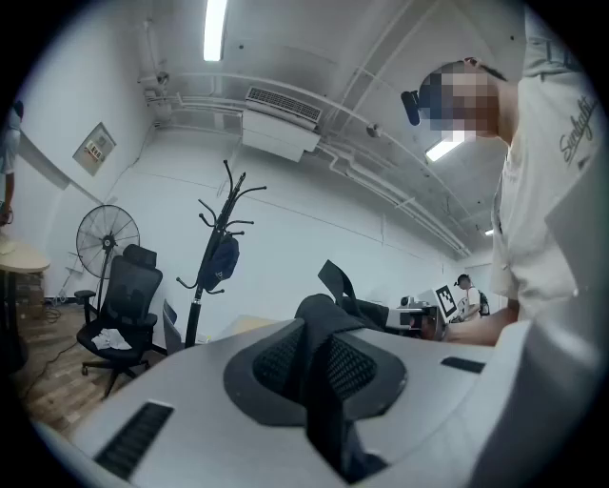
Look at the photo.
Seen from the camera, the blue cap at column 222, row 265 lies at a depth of 61 centimeters.
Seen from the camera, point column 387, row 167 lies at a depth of 205 centimeters.
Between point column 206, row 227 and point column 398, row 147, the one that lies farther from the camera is point column 398, row 147.
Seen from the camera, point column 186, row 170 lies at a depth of 156 centimeters.
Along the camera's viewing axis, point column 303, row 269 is 177 centimeters out.
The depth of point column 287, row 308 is 159 centimeters.
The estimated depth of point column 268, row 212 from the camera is 181 centimeters.
